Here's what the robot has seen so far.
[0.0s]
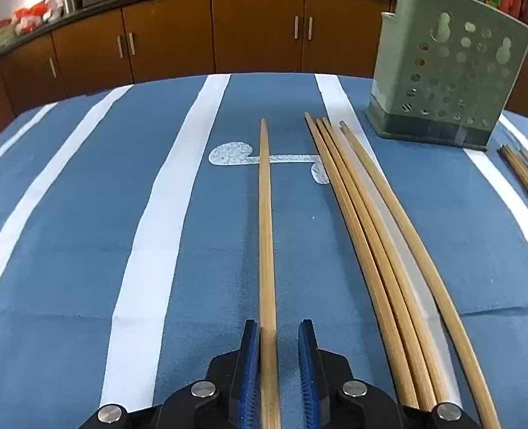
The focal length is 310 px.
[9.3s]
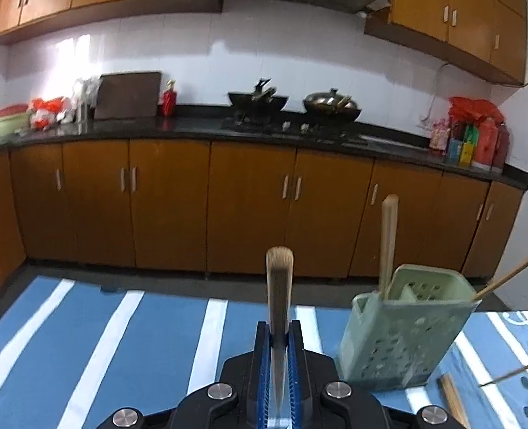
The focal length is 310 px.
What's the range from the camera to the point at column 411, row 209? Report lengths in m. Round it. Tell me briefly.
1.49 metres.
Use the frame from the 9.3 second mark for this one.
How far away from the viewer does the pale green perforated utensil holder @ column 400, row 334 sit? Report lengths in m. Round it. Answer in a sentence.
It's roughly 0.27 metres from the lens.
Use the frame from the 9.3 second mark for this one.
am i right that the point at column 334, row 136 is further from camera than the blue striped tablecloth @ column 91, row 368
Yes
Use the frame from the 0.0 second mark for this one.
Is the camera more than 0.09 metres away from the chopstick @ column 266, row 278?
Yes
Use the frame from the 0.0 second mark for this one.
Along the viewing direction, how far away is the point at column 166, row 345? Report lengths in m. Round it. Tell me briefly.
About 0.12 metres.
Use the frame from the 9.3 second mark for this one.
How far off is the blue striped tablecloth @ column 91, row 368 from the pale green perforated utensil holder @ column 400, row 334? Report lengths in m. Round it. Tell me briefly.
Straight line: 0.35 metres.
